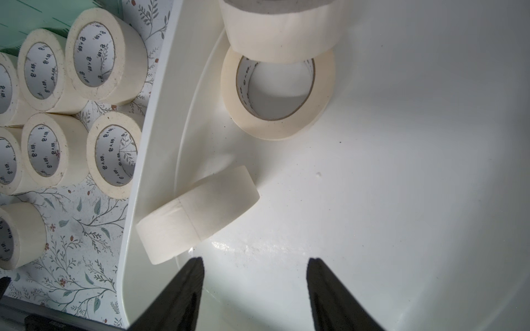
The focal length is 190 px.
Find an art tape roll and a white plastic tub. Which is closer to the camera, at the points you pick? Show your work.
Art tape roll: pixel (105, 47), depth ≈ 29.8 cm
White plastic tub: pixel (394, 193), depth ≈ 19.8 cm
Compare the depths: 19.8 < 29.8
Closer to the camera: white plastic tub
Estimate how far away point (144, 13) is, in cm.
27.5
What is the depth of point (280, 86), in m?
0.22
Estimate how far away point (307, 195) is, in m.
0.22
